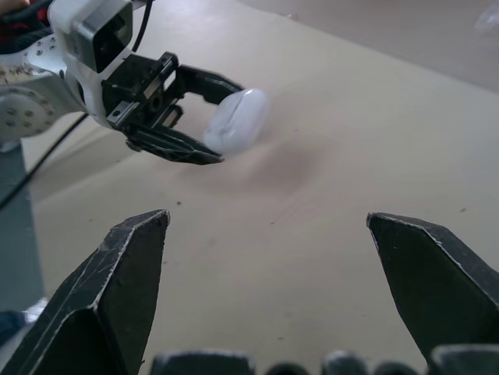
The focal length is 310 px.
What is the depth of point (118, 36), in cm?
21.6
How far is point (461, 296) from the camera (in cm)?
6.4
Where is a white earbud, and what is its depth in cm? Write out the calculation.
Pixel: (236, 124)
Edges: (220, 153), (255, 89)
Apparent size = √((255 − 220)² + (153 − 89)²) = 73 px
Physical size ≈ 5.1 cm
Distance from the camera = focal length × physical size / apparent size = 310 × 5.1 / 73 = 21.7 cm
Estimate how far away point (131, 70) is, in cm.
23.6
